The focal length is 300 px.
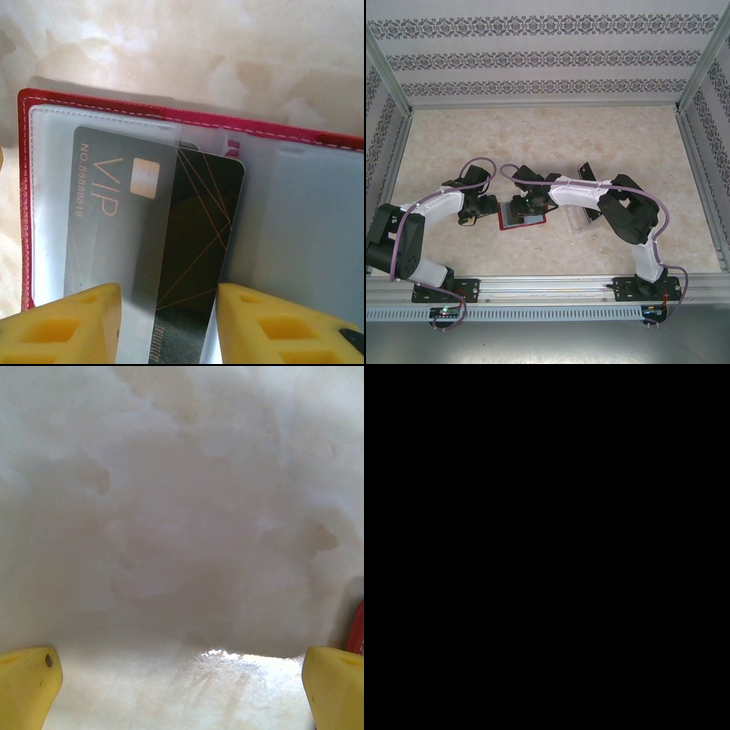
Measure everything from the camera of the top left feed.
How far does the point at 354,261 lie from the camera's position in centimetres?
8.2

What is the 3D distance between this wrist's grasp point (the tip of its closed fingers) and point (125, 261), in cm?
2.1

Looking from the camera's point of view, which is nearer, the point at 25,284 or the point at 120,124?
the point at 120,124

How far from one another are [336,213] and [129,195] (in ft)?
0.201

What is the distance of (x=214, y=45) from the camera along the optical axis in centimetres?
8.4

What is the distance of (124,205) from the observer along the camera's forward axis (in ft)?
0.329

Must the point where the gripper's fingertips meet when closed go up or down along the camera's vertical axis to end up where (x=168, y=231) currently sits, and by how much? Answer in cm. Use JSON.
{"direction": "up", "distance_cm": 2.1}

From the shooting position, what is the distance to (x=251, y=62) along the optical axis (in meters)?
0.081

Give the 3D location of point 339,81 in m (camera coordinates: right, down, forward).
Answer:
(0.039, -0.025, 0.075)

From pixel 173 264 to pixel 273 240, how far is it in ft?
0.107

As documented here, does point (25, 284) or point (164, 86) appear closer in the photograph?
point (164, 86)

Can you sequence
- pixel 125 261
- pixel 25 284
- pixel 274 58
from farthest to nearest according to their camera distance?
pixel 25 284 → pixel 125 261 → pixel 274 58

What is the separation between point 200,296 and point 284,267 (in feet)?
0.091

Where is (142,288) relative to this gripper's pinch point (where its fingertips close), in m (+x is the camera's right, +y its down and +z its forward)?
(-0.010, 0.001, 0.011)

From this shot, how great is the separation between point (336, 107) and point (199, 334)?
8.0 cm

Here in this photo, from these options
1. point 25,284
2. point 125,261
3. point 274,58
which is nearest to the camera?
point 274,58

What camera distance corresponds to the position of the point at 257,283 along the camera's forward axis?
9.2 cm

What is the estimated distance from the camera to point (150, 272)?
101mm

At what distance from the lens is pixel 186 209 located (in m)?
0.092

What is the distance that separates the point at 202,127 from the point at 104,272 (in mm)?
64

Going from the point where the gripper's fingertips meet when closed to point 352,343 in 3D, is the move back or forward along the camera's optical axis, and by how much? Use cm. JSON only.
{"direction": "back", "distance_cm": 3.3}

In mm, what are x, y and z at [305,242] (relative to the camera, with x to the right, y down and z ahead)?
(34, 17, 85)

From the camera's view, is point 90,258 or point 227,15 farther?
point 90,258

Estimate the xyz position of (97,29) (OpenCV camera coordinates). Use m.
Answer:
(-0.028, -0.050, 0.096)

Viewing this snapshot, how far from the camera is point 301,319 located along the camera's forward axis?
7.0 centimetres

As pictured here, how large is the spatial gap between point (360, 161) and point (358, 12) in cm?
3.5

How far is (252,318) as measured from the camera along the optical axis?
2.70 inches
